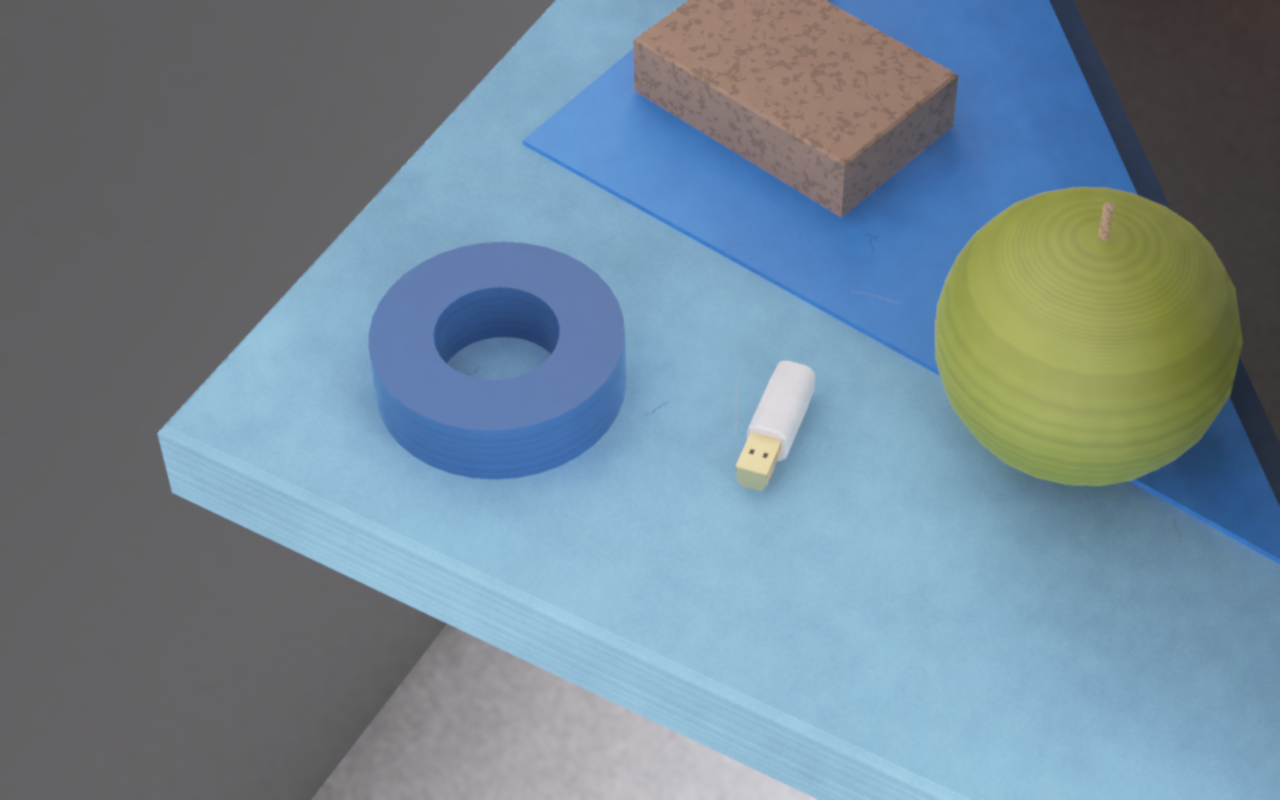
The box at (798, 91) is at a depth of 684 mm.
Of the surface at (455, 374) and the surface at (170, 72), the camera is closer to the surface at (455, 374).
Seen from the camera, of the surface at (49, 191) and the plug at (775, 423) the further one is the surface at (49, 191).
From the camera, the surface at (99, 322) is more distant than the surface at (778, 255) by 538 mm.
Taking depth into account, the box at (798, 91) and the surface at (455, 374) are 134 mm apart.
Checking the surface at (419, 425) against the surface at (219, 668), the one with less depth is the surface at (419, 425).
